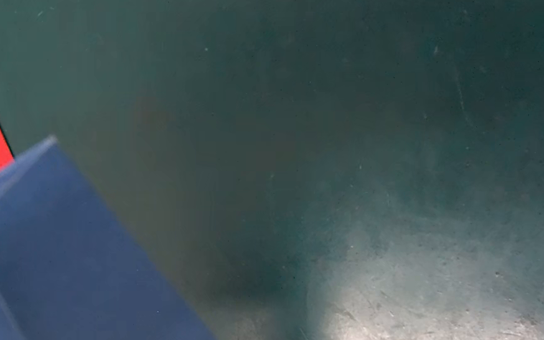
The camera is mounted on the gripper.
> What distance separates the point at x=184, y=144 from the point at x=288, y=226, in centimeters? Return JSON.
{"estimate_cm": 7.2}
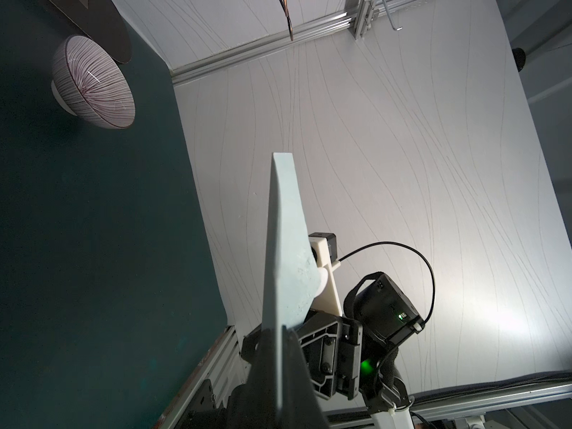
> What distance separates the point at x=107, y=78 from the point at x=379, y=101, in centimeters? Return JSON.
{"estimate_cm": 63.0}
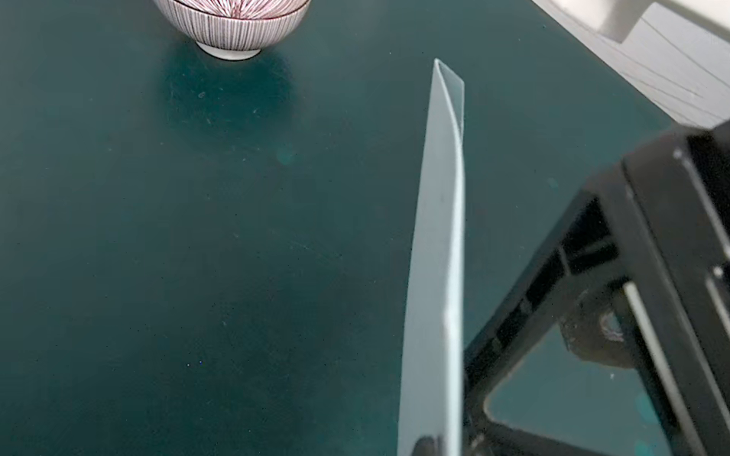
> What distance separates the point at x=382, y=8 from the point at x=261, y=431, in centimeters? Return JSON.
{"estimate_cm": 36.3}
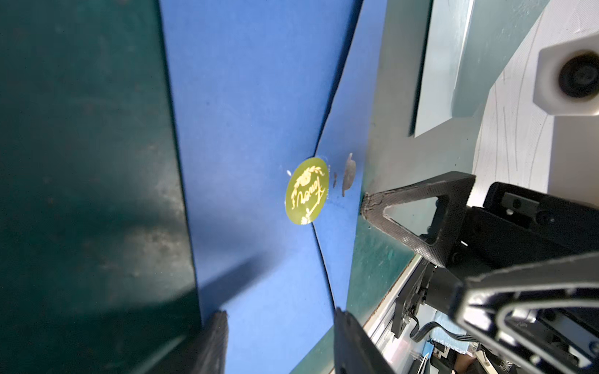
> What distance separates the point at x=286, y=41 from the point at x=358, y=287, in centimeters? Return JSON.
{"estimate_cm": 17.9}
